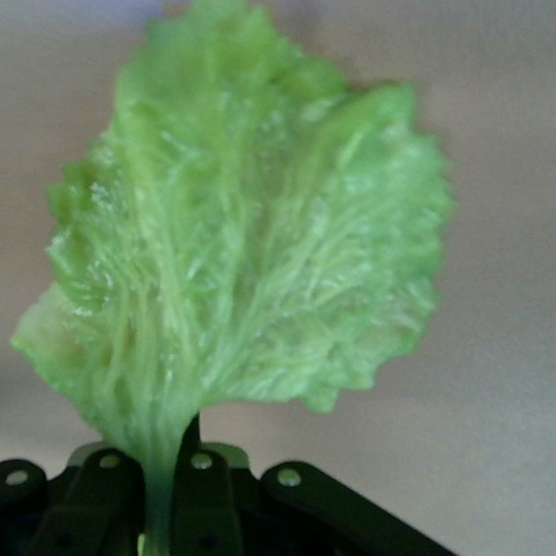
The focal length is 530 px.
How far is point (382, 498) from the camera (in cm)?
19.2
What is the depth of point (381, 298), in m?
0.14
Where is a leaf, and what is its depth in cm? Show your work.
Pixel: (241, 242)
Endpoints: (46, 382), (408, 85)
Size in the image = √((408 − 46)² + (382 − 85)²) = 468 px
Actual size ≈ 11.3 cm
Depth = focal length × actual size ÷ size in the image = 530 × 11.3 ÷ 468 = 12.8 cm
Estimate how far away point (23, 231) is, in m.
0.15
